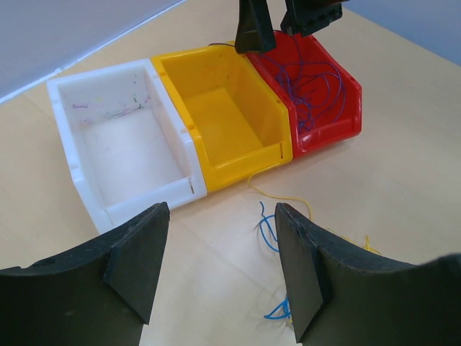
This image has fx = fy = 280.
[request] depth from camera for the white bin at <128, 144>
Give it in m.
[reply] 0.375 m from the camera.
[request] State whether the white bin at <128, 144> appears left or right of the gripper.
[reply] Easy: left.
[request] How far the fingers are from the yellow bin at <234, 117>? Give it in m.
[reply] The fingertips are 0.289 m from the yellow bin at <234, 117>.
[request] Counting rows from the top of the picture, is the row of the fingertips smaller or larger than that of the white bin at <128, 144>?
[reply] The row number is larger for the fingertips.
